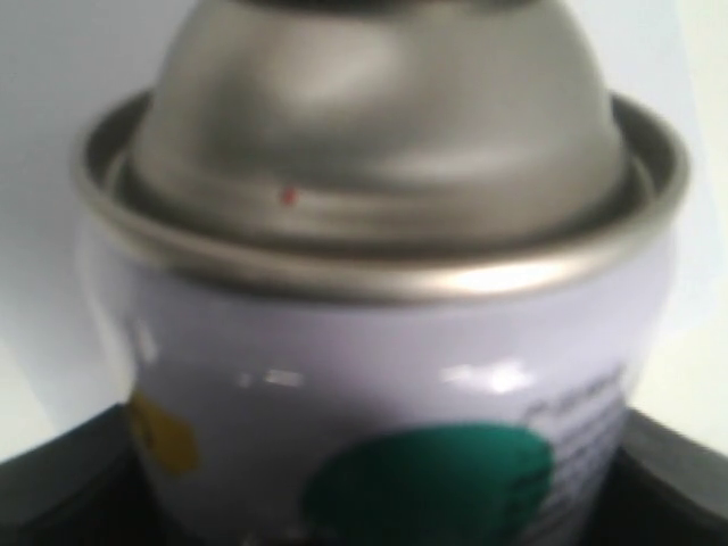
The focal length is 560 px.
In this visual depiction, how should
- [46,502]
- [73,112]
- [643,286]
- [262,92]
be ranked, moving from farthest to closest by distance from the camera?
[643,286]
[262,92]
[73,112]
[46,502]

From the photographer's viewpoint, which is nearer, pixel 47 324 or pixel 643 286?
pixel 47 324

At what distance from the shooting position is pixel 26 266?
134mm

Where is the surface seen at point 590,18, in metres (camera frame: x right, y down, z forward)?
(0.071, -0.072, 0.177)

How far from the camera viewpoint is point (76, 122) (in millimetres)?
133

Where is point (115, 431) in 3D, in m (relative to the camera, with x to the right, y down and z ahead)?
(-0.036, 0.026, 0.082)

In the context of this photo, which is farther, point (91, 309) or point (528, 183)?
point (528, 183)

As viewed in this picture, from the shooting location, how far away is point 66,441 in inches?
3.04

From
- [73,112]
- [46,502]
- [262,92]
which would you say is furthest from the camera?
[262,92]

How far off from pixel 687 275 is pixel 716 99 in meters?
0.06

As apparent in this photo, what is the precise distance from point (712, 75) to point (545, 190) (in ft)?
0.23

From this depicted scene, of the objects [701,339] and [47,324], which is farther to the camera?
[701,339]

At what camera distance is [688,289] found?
8.28 inches

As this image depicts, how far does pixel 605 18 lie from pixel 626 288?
0.303ft

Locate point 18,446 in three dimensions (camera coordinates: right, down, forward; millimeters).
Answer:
(-86, 49, 140)

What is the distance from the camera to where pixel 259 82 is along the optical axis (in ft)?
0.59

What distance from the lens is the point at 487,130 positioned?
0.652 ft

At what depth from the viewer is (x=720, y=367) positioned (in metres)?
0.22

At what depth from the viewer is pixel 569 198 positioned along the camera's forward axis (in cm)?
20.7

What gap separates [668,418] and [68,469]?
0.708 ft

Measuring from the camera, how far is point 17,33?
0.13 meters

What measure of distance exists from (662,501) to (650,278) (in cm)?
15.1

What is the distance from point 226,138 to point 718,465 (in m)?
0.15
